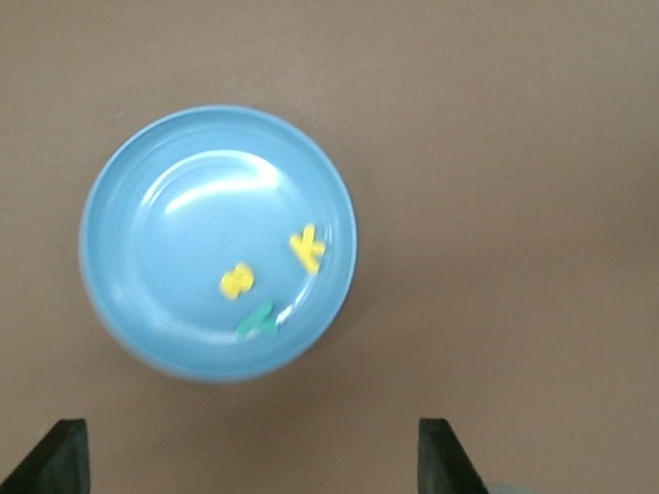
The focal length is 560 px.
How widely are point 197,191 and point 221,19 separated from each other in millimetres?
132

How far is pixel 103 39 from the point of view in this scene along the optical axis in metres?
0.400

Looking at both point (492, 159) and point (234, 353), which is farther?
point (492, 159)

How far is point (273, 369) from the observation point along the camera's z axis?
1.423ft

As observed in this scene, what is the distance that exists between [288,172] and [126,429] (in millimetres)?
231

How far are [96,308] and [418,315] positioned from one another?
0.811 ft

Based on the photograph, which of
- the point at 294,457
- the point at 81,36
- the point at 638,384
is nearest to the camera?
the point at 81,36

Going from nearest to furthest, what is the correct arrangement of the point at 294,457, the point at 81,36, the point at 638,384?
1. the point at 81,36
2. the point at 294,457
3. the point at 638,384

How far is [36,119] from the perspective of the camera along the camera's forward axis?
0.397m

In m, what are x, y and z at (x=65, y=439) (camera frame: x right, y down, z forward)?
(-0.065, 0.047, 0.135)

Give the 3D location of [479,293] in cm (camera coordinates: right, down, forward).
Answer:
(11.7, 3.6, 45.2)

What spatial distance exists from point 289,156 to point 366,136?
63mm

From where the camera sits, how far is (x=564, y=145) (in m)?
0.453

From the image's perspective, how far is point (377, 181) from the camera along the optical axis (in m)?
0.435

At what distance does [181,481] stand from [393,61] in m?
0.363

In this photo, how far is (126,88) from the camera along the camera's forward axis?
40.5cm

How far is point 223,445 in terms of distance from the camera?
1.419ft

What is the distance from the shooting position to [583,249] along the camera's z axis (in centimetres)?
46.1

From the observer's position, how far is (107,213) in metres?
0.398

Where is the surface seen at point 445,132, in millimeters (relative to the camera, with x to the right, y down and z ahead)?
(90, -90, 440)

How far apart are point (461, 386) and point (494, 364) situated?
0.104 feet

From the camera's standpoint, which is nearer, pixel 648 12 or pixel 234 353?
pixel 234 353
